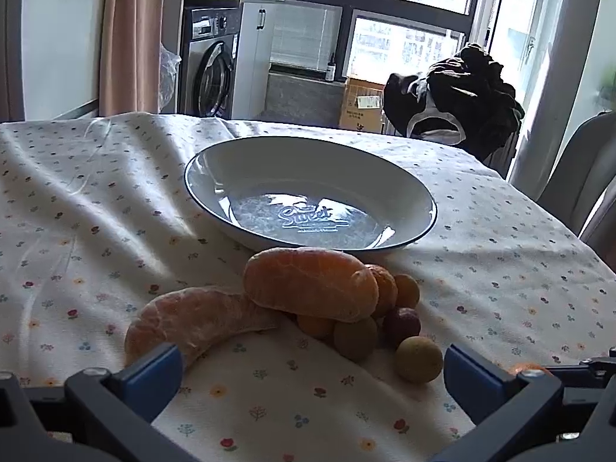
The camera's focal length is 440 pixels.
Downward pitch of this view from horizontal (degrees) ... 31
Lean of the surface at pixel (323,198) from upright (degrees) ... 86
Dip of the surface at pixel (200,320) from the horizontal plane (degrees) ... 29
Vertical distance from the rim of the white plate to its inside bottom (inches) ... 1.3
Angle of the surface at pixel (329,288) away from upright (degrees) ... 34
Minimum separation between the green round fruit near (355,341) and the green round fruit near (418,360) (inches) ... 0.5
